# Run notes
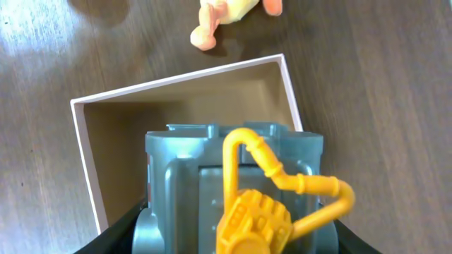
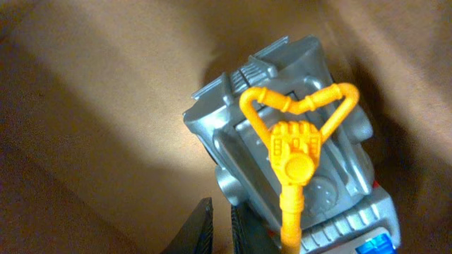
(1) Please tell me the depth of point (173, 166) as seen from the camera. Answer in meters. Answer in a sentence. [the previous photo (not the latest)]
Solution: Seen from the camera, point (173, 166) lies at a depth of 0.067 m.
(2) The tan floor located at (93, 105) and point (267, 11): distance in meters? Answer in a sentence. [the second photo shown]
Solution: The direct distance between the tan floor located at (93, 105) and point (267, 11) works out to 0.107 m.
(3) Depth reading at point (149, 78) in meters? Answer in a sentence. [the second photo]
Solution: The depth of point (149, 78) is 0.124 m.
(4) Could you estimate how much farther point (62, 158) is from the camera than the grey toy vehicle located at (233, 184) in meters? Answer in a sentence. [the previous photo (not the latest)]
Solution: Subtracting the depth of the grey toy vehicle located at (233, 184) from that of point (62, 158) gives 0.226 m.
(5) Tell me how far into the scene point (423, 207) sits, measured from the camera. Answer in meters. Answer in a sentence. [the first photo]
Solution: The depth of point (423, 207) is 0.304 m.
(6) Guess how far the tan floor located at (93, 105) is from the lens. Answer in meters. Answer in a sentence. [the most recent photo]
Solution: The scene depth at the tan floor located at (93, 105) is 0.129 m.
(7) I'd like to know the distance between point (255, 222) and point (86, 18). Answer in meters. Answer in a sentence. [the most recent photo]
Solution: The straight-line distance between point (255, 222) and point (86, 18) is 0.122 m.
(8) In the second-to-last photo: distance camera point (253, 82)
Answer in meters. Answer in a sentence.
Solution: Point (253, 82) is at a depth of 0.292 m.
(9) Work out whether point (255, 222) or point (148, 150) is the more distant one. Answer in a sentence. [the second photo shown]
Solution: Ranking point (255, 222) and point (148, 150) by depth, the farther comes out as point (148, 150).
